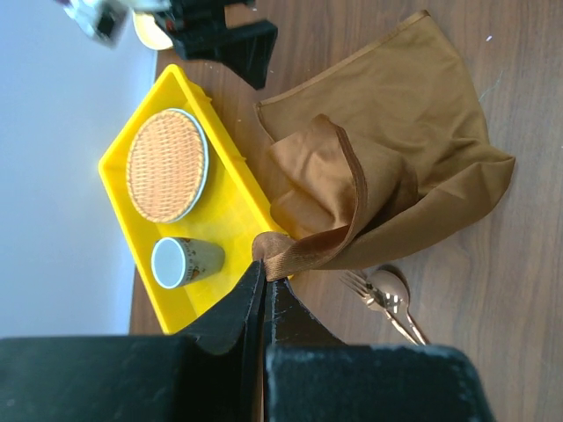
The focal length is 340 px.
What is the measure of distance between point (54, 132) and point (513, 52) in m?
0.64

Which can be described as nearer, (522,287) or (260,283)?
(260,283)

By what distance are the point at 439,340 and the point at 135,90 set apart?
0.65m

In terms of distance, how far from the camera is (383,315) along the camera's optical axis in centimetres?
39.8

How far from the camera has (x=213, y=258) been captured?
19.41 inches

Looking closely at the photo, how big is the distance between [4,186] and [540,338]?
27.56 inches

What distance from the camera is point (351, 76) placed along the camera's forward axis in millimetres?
426

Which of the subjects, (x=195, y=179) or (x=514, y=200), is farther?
(x=195, y=179)

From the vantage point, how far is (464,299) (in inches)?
13.93

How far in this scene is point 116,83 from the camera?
616 millimetres

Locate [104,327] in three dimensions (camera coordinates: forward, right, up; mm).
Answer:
(650, -350, -217)

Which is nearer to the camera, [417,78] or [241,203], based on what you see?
[417,78]

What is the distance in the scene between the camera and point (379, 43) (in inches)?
16.09

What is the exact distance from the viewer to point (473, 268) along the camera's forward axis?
0.35 m

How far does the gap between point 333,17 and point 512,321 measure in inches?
16.12

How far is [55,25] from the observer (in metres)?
0.53

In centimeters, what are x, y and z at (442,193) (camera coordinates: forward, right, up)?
(27.6, 12.6, 1.6)

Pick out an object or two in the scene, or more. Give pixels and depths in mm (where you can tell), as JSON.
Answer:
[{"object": "napkin", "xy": [273, 255]}, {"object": "spoon", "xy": [393, 288], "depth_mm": 372}, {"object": "fork", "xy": [359, 285], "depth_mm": 414}]
